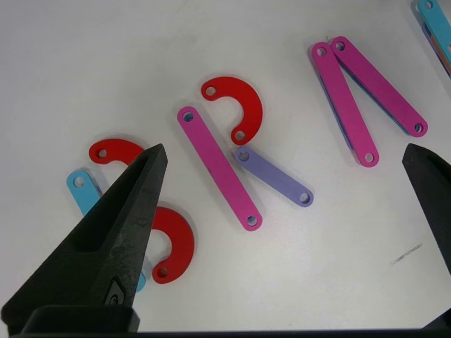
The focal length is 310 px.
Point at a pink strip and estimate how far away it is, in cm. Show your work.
Pixel: (212, 157)
Edges: (182, 108), (256, 229)
Size in the image = sqrt((256 - 182)**2 + (229 - 108)**2) = 142 px
Physical size ~ 13.1 cm
Distance = focal length * physical size / size in the image = 310 * 13.1 / 142 = 28.6 cm
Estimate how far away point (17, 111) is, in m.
0.28
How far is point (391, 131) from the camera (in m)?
0.31
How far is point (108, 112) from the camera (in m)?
0.28
